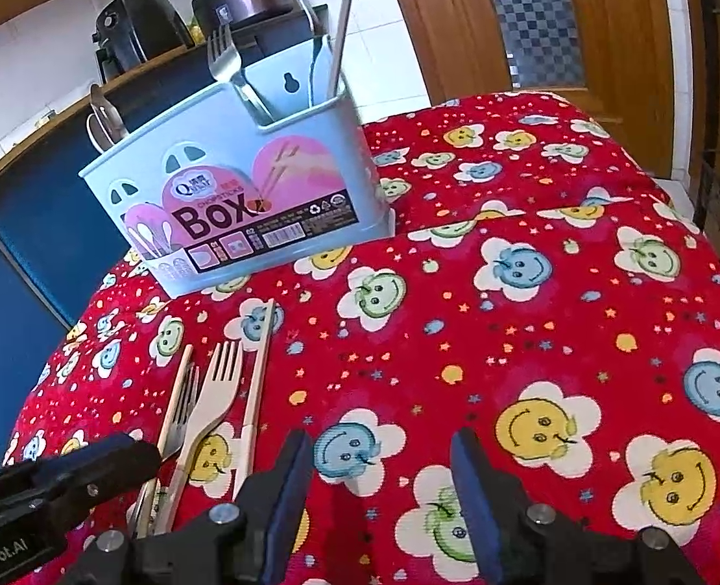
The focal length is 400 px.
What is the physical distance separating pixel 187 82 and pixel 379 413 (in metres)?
0.913

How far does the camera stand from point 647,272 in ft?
0.519

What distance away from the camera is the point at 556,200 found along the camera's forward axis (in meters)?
0.233

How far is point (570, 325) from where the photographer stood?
15.1cm

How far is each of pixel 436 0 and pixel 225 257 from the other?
1233mm

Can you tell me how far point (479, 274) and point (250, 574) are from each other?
16.8 cm

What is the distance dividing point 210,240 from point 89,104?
1.978 ft

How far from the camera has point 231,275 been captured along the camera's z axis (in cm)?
27.4

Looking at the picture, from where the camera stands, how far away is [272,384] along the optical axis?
193 mm

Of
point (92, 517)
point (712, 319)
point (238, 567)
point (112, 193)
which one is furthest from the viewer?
point (112, 193)

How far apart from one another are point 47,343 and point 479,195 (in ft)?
2.312

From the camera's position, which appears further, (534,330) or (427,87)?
(427,87)

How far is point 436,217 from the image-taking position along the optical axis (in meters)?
0.266

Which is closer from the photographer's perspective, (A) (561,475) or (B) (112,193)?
(A) (561,475)

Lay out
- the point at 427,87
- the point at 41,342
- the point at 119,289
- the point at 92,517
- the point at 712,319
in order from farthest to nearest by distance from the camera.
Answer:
the point at 427,87 → the point at 41,342 → the point at 119,289 → the point at 92,517 → the point at 712,319

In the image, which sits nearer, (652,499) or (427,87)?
(652,499)

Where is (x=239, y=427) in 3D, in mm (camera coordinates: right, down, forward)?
(-60, 64, 179)

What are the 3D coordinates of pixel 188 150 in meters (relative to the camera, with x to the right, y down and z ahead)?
(-0.101, -0.085, 0.209)

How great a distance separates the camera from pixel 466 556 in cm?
10.2

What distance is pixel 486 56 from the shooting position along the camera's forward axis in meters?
1.096

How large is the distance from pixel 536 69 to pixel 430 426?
1.332 metres

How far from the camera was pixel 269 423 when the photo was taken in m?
0.176

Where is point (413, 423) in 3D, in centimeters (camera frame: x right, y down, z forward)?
(2.1, 5.1, 14.7)
